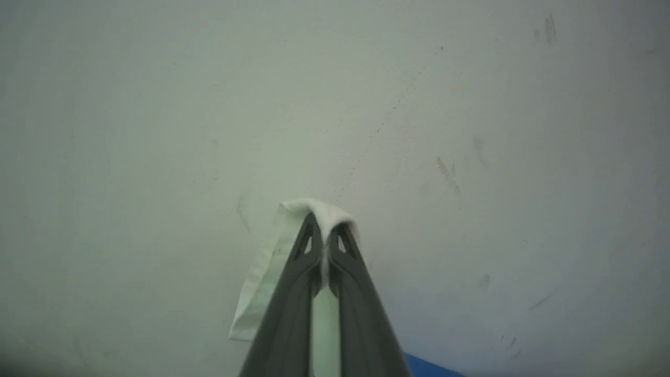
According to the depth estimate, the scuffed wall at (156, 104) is 15.8 centimetres from the camera.
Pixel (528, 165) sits 18.1 centimetres from the camera.
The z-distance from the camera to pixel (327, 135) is 16.8 centimetres.
